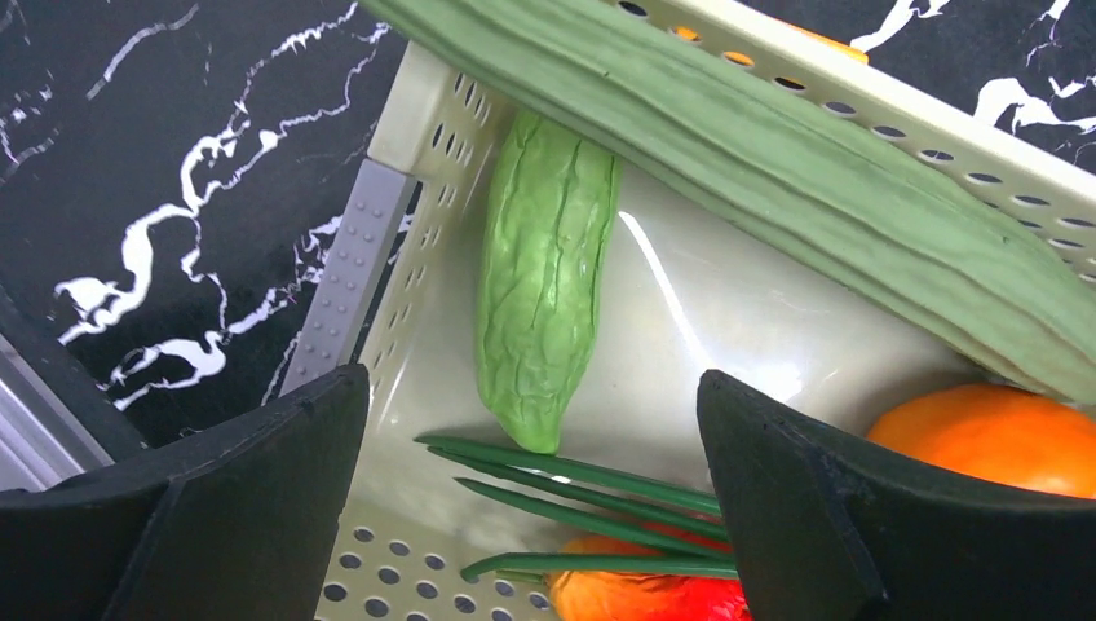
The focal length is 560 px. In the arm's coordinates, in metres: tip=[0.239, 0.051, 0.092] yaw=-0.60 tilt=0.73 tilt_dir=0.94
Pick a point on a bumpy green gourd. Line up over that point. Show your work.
Bumpy green gourd: at (542, 298)
Going straight down, the gripper lands at: (527, 354)
Gap right in the image ~ 0.005 m
Gap up in the image ~ 0.019 m
Image right, in the arm's axes = (cos(yaw), sin(yaw)) = (cos(-0.60), sin(-0.60)) = (0.825, -0.565)
Image up, in the arm's axes = (-sin(yaw), cos(yaw)) = (0.565, 0.825)
Move = gap right * image right + gap up * image up = 0.005 * (0.825, -0.565) + 0.019 * (0.565, 0.825) = (0.015, 0.013) m
Goal = tip + move = (0.239, 0.051) + (0.015, 0.013) = (0.254, 0.064) m
Distance to move = sqrt(0.015**2 + 0.013**2) = 0.01985 m
Lined up to begin with (within 0.02 m)? 0.01985 < 0.02, so yes
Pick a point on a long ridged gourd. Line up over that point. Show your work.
Long ridged gourd: at (801, 194)
Going straight down, the gripper lands at: (527, 354)
Gap right in the image ~ 0.065 m
Gap up in the image ~ 0.048 m
Image right, in the arm's axes = (cos(yaw), sin(yaw)) = (cos(-0.60), sin(-0.60)) = (0.825, -0.565)
Image up, in the arm's axes = (-sin(yaw), cos(yaw)) = (0.565, 0.825)
Move = gap right * image right + gap up * image up = 0.065 * (0.825, -0.565) + 0.048 * (0.565, 0.825) = (0.081, 0.003) m
Goal = tip + move = (0.239, 0.051) + (0.081, 0.003) = (0.320, 0.054) m
Distance to move = sqrt(0.081**2 + 0.003**2) = 0.081 m
Lined up to begin with (within 0.02 m)? 0.081 >= 0.02, so no
